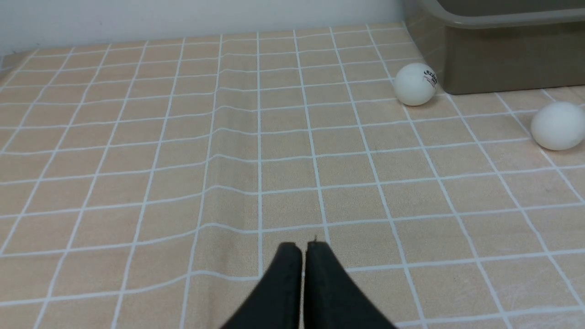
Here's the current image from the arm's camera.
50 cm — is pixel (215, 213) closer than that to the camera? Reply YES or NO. YES
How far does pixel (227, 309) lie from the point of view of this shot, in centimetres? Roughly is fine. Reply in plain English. The z-distance from the camera to pixel (227, 309) is 25 cm.
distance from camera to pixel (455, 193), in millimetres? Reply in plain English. Pixel (455, 193) appears at a camera distance of 317 mm.
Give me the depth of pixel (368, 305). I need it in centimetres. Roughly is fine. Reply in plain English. Along the camera's viewing axis, pixel (368, 305) is 8 cm out.
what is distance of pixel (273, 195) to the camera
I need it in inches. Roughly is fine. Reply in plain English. From where the picture was taken, pixel (273, 195) is about 13 in away.
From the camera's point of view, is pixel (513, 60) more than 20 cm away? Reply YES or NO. YES
